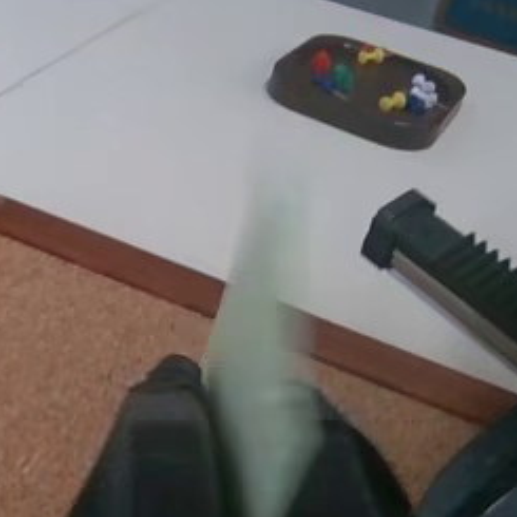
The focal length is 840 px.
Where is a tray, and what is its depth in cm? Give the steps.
Pixel: (300, 98)
Endpoints: (279, 60), (450, 121)
Size in pixels = √((450 − 279)² + (121 − 60)²) = 182 px
True size ≈ 8.4 cm
Distance from the camera = focal length × true size / size in pixels = 840 × 8.4 / 182 = 38.8 cm
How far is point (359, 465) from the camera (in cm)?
7.0
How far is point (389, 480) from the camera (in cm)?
7.0
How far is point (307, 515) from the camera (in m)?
0.064
